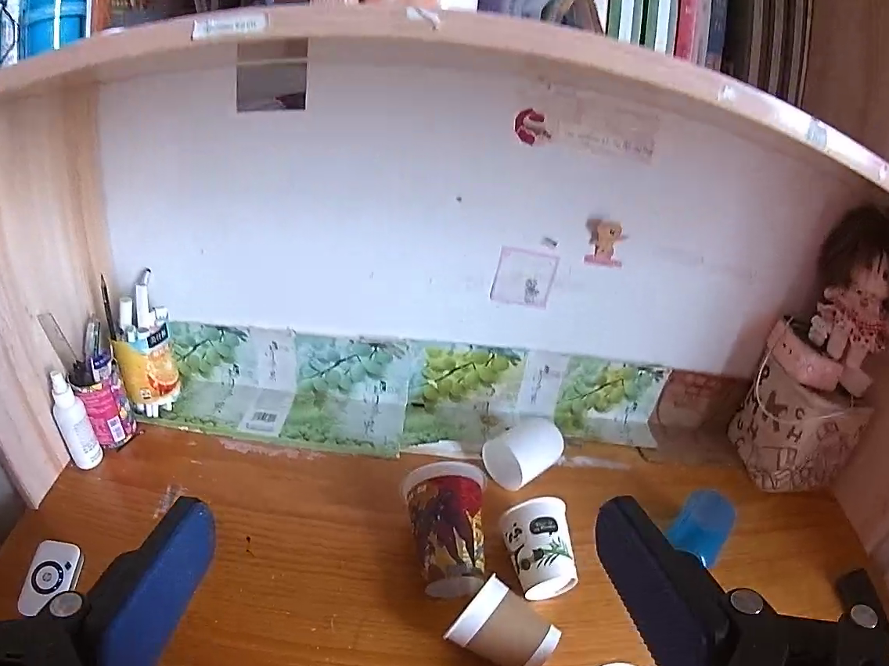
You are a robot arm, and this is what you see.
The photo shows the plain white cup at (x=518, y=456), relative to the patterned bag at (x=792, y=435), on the left.
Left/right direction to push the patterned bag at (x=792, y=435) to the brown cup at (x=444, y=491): left.
